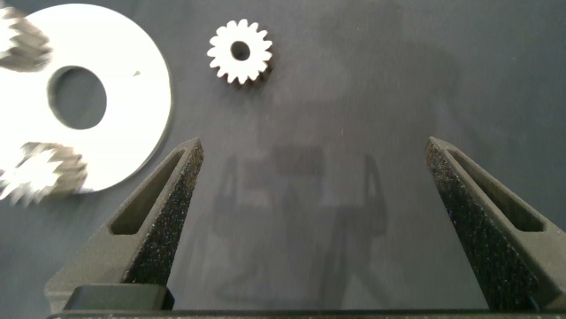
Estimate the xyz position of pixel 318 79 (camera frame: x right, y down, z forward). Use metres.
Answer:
(0.024, -0.061, 0.219)

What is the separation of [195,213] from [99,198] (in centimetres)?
7.6

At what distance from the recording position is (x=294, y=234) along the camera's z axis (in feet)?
0.729

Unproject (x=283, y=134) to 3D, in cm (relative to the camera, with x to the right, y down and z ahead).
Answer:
(-0.3, -2.0, 22.0)

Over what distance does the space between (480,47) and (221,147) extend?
0.212 m

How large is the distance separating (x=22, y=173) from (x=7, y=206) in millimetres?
68

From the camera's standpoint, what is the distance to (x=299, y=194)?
8.72 inches

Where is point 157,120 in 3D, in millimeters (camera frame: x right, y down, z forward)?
(-96, -29, 214)

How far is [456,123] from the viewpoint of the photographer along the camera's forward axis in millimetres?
218

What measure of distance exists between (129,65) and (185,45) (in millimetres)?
43

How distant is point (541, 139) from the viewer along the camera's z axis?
218 mm

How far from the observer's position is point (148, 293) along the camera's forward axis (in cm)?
6.1

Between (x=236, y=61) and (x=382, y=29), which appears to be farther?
(x=382, y=29)

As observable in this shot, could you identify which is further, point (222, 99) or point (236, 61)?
point (222, 99)

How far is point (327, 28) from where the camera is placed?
8.54 inches

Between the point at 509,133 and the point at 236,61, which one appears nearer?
the point at 236,61

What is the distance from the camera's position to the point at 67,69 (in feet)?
0.710

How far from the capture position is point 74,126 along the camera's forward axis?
8.65 inches

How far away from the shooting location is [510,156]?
8.59 inches

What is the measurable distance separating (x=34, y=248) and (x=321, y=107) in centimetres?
25.1

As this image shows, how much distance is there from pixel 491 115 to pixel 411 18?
9.6 centimetres
